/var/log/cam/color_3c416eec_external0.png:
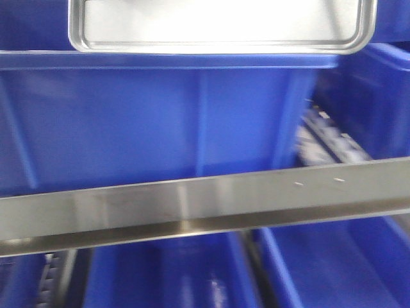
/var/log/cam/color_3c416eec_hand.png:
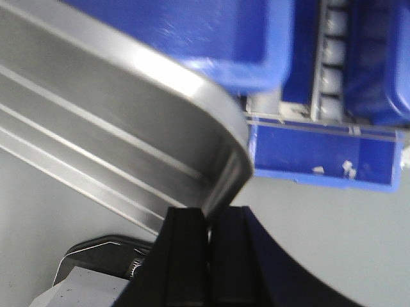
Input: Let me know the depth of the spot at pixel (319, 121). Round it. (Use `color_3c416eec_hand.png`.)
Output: 15 inches or so.
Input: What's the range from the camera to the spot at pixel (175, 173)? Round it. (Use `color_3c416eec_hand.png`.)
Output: It's 7 inches away.
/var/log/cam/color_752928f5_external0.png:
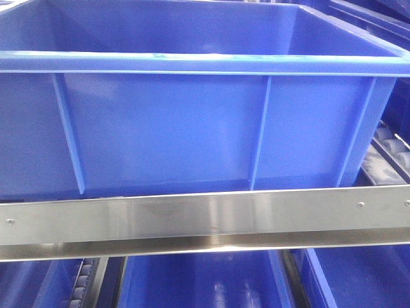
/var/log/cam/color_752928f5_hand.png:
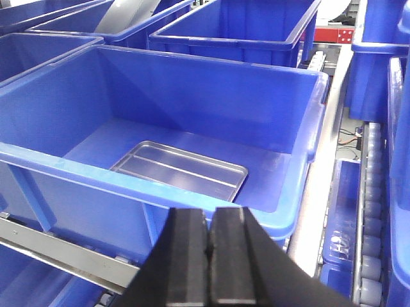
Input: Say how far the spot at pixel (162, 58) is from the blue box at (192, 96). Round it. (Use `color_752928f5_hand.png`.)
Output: Straight line: 4 inches.
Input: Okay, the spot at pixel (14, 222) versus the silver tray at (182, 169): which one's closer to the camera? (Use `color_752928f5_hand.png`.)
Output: The spot at pixel (14, 222) is closest.
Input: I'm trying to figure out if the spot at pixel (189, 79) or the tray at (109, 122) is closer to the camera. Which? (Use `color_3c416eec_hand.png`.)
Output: The spot at pixel (189, 79), it seems.
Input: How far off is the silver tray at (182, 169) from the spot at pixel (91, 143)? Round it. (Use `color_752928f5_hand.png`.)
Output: It comes to 8 inches.
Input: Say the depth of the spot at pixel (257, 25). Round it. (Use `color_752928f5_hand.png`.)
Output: It's roughly 43 inches from the lens.
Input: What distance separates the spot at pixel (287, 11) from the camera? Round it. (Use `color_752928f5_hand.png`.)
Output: Its depth is about 41 inches.
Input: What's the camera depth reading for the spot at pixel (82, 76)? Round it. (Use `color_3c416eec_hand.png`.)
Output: I'd estimate 6 inches.
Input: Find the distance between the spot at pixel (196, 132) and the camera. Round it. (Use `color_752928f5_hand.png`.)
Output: Maybe 27 inches.
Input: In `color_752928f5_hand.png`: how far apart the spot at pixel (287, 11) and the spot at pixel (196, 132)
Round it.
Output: It's about 24 inches.
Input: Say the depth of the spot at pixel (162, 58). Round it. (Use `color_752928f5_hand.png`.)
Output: Approximately 24 inches.
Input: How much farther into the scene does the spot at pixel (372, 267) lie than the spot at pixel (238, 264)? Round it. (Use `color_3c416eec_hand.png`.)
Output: Estimated 34 inches.
